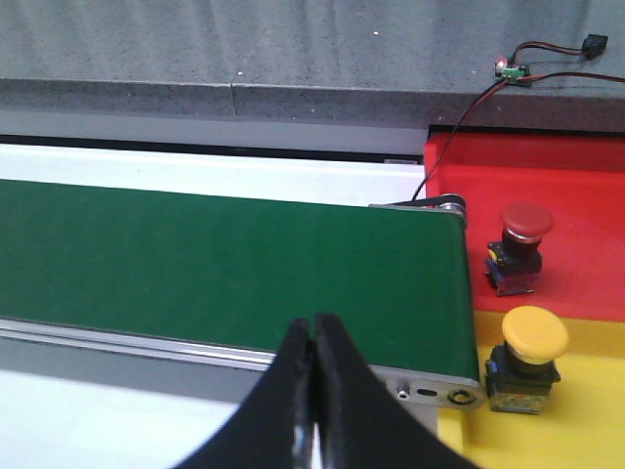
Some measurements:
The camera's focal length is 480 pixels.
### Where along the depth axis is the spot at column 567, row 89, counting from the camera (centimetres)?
approximately 48.9 centimetres

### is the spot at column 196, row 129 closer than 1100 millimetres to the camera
yes

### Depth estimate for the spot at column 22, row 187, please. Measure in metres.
approximately 0.454 metres

